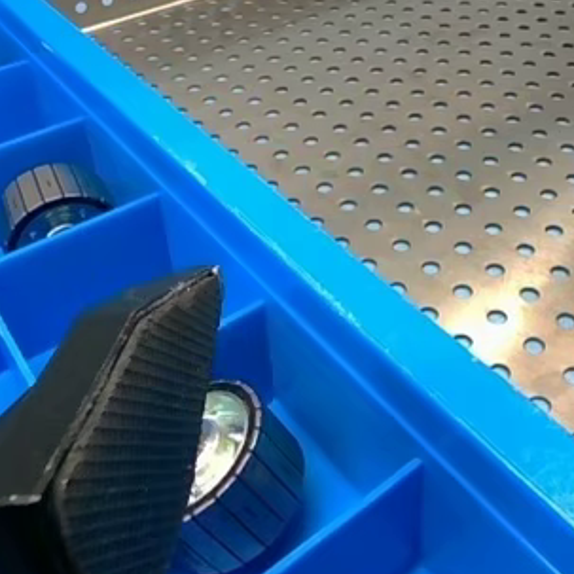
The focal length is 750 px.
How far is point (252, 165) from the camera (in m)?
0.299
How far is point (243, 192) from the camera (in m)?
0.180
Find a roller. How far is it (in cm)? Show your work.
Position in the image: (237, 476)
Edge pixels: (230, 573), (262, 404)
Span in pixels = √((262 − 230)² + (573 − 404)²) = 172 px
Actual span ≈ 3.5 cm
Depth = focal length × actual span / span in pixels = 750 × 3.5 / 172 = 15.3 cm
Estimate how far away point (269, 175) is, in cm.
29.3
